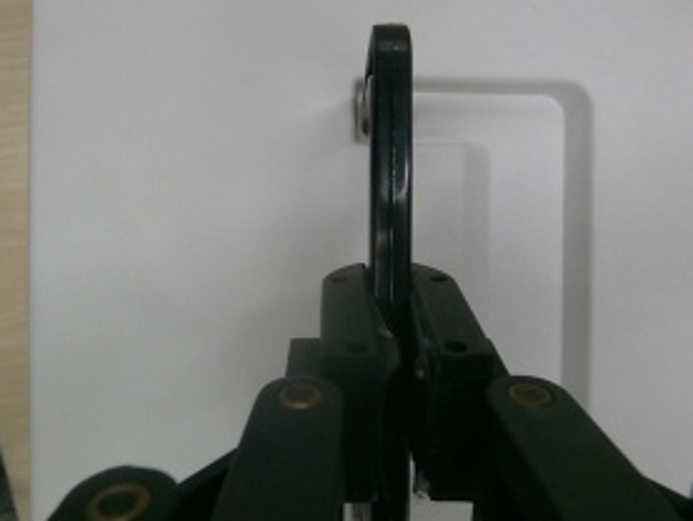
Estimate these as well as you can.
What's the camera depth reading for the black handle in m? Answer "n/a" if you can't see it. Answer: 0.097 m
